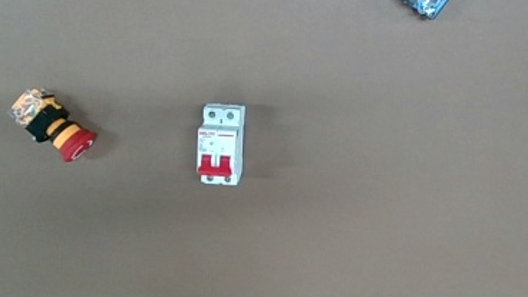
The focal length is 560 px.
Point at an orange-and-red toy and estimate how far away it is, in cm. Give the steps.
Position in the image: (35, 111)
Edge pixels: (21, 96), (82, 153)
Size in pixels = sqrt((82 - 21)^2 + (153 - 96)^2) = 83 px
Actual size ≈ 8.0 cm
Distance = focal length * actual size / size in pixels = 560 * 8.0 / 83 = 54.0 cm
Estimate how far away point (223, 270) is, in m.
0.61
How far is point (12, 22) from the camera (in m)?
0.55
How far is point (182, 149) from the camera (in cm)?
58.3
